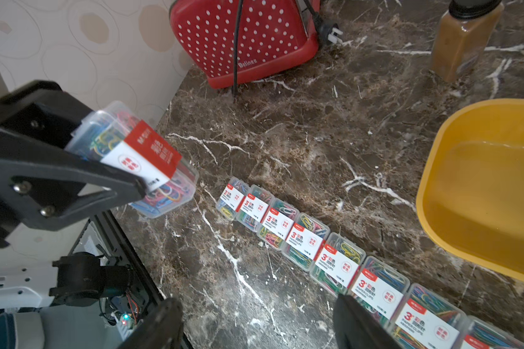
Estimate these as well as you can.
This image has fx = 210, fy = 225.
if the hand moves 29 centimeters straight ahead, does it still fall short of the red dotted toaster
Yes.

alignment move for the red dotted toaster? Tell me briefly.
3.2 centimeters to the right and 13.5 centimeters up, roughly.

